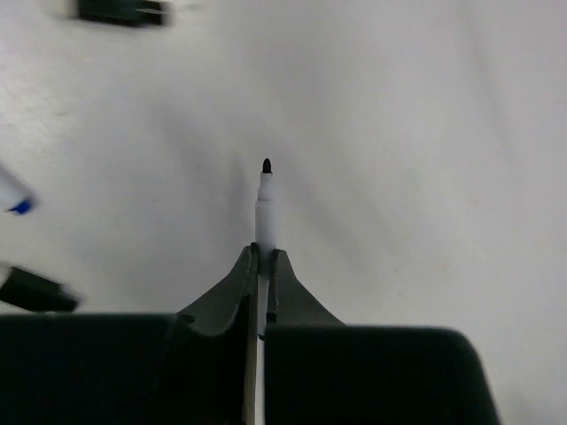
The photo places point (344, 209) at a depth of 215mm.
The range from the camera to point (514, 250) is 296mm.
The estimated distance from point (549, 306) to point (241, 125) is 381mm.
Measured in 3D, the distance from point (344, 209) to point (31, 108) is 164mm.
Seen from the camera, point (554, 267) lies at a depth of 331mm.
